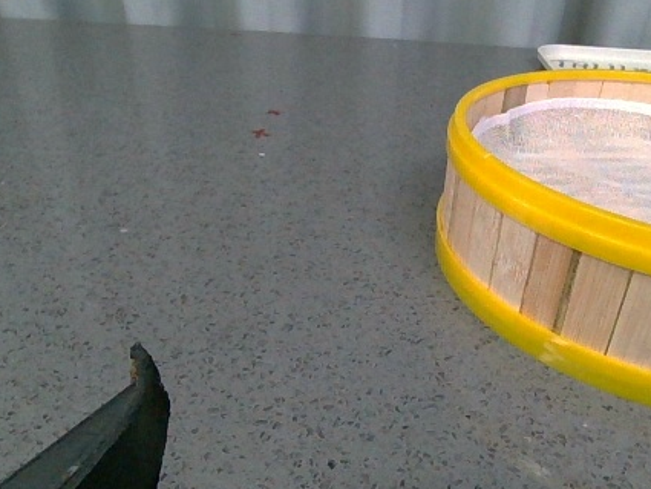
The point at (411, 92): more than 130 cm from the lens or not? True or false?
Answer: false
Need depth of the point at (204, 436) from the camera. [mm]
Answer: 198 mm
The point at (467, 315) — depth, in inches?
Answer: 10.1 in
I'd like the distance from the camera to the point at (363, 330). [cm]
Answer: 24.8 cm
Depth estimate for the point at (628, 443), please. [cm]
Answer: 19.5 cm
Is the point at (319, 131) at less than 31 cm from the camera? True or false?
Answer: false
